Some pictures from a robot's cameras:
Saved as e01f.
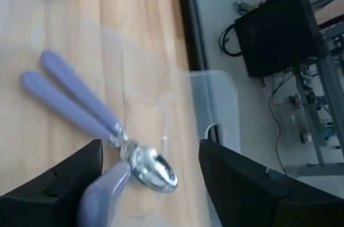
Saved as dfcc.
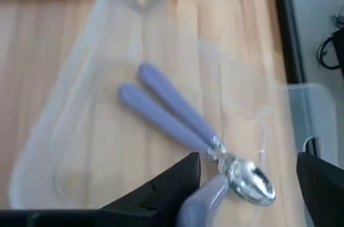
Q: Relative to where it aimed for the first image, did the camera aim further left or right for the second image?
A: Left
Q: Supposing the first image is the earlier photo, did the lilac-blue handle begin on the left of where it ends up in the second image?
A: Yes
